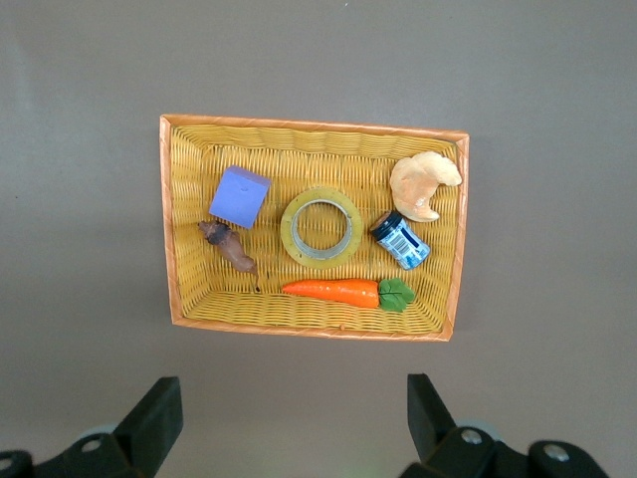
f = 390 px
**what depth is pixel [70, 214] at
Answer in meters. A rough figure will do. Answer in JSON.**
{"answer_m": 0.58}

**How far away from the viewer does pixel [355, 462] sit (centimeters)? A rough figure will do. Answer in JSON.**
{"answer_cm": 65}

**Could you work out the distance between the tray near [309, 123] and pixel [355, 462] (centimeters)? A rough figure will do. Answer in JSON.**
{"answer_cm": 55}

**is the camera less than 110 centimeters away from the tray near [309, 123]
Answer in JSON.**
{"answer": true}

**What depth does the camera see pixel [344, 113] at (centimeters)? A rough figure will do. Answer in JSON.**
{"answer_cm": 55}

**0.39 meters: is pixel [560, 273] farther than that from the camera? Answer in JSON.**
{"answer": true}

